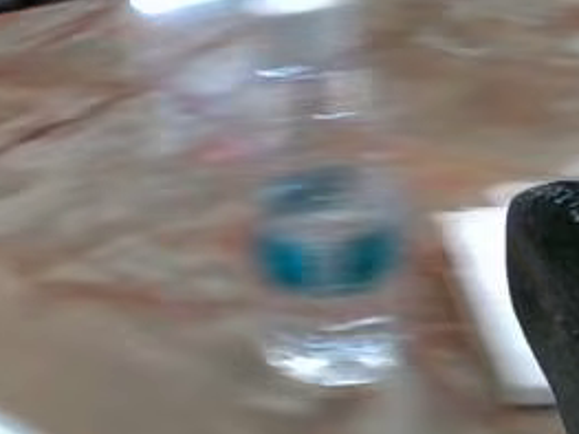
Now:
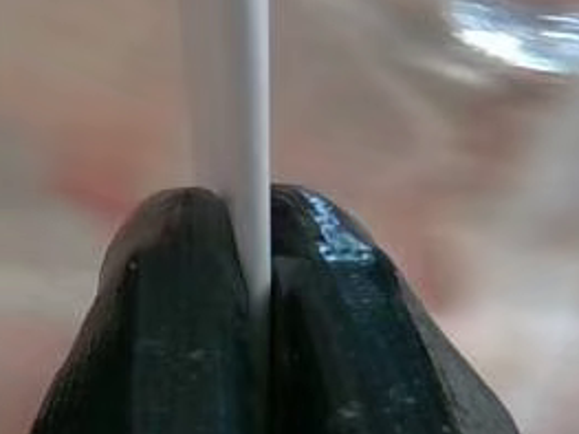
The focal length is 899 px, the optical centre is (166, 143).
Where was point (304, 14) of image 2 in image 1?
[151, 382]
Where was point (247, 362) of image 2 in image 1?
on the gripper
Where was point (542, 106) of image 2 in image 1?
[357, 416]
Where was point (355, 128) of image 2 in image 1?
out of view
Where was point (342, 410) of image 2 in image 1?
on the gripper
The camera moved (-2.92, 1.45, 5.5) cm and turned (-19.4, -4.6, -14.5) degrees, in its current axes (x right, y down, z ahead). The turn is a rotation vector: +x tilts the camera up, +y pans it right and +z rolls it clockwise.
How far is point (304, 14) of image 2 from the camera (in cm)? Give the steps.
Match in image 1: (151, 382)
Lens distortion: small
With the camera's turn undone = (151, 382) rotated by (19.4, 4.6, 14.5) degrees = (203, 73)
Disparity in x = 203 - 304 = -101 px
Pixels from centre = 203 - 166 = 37 px
Depth = (focal length * move right - pixels from centre * move ahead) / disparity = (899 * (-2.92) - 37 * 5.5) / (-101) = (-2625.08 - 203.5) / (-101) = -2828.58 / (-101) = 28.0 cm
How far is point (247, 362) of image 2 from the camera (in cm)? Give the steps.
Match in image 1: it moves with the camera, so can't triangulate
Depth ≈ 6.5 cm
